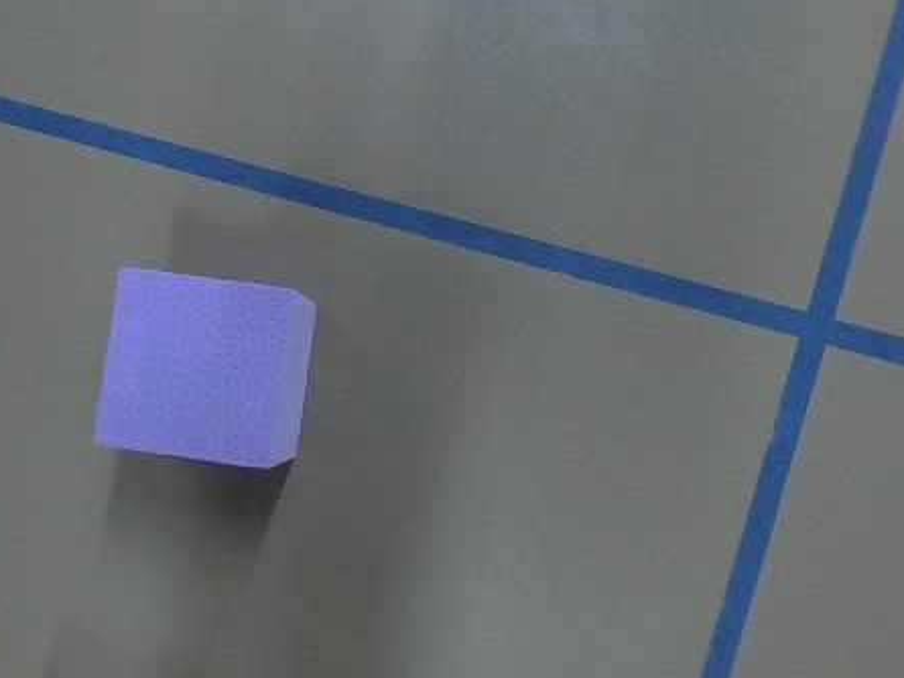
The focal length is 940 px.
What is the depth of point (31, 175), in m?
0.38
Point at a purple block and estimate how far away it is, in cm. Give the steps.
Pixel: (206, 366)
Edge pixels: (193, 456), (219, 282)
Span in the image = sqrt((219 - 193)**2 + (456 - 282)**2) = 176 px
Physical span ~ 5.9 cm
Depth = focal length * physical span / span in the image = 940 * 5.9 / 176 = 31.5 cm
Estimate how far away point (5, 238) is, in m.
0.38
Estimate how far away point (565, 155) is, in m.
0.36
